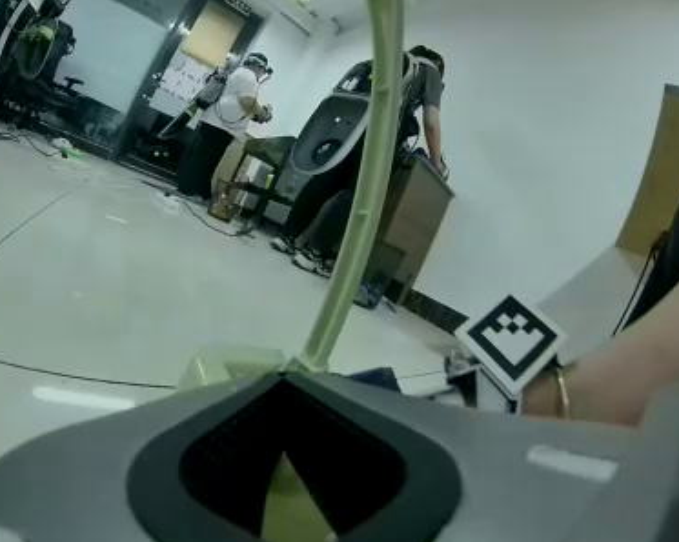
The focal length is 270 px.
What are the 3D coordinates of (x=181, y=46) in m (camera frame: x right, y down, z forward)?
(-1.677, -2.586, 2.175)

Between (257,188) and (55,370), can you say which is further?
(257,188)

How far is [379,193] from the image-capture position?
14.3 cm

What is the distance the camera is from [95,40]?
61.26 inches

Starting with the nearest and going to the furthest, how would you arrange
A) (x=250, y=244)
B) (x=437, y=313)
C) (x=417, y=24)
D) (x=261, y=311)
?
1. (x=261, y=311)
2. (x=250, y=244)
3. (x=437, y=313)
4. (x=417, y=24)

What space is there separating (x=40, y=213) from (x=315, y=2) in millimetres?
3804

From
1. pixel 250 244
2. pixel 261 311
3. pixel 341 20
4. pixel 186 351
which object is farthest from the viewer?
pixel 341 20

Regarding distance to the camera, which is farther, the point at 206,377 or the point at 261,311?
the point at 261,311

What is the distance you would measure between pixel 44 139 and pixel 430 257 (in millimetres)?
3241

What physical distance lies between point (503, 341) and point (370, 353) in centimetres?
41.5

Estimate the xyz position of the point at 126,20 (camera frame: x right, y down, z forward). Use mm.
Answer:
(-2149, -2742, 1670)

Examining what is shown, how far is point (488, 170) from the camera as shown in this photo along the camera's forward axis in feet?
4.951

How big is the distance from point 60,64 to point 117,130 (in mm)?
996

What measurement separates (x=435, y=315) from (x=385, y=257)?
0.651 metres

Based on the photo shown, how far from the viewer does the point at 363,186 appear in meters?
0.143

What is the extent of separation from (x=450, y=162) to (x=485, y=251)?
0.610 m

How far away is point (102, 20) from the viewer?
1503mm

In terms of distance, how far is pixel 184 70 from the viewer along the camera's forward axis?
7.609 ft

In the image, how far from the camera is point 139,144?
7.667ft

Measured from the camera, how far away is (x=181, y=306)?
0.366 metres

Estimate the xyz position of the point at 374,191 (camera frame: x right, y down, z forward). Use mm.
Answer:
(19, -41, 142)

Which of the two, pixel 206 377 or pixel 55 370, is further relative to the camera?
pixel 55 370

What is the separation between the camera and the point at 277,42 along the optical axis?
8.834 feet
